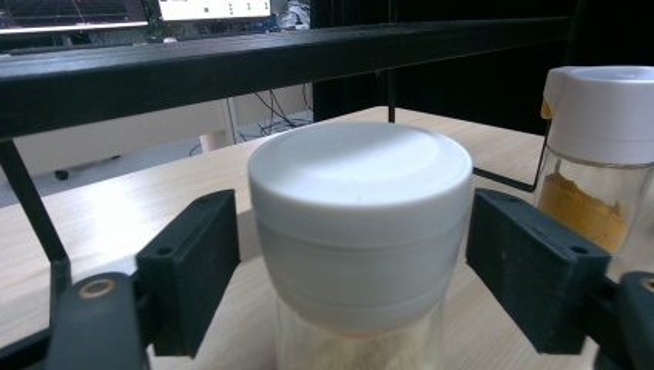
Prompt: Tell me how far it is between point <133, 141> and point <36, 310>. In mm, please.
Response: Estimated: 1143 mm.

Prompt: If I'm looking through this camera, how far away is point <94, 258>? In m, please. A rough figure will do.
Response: Its depth is about 0.29 m.

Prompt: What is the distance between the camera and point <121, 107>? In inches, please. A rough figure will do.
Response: The camera is 4 in from point <121, 107>.

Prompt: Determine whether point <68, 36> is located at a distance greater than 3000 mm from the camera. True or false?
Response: false

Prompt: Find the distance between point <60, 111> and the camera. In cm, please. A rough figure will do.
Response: Around 10 cm.

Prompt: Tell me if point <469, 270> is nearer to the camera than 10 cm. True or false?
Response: false

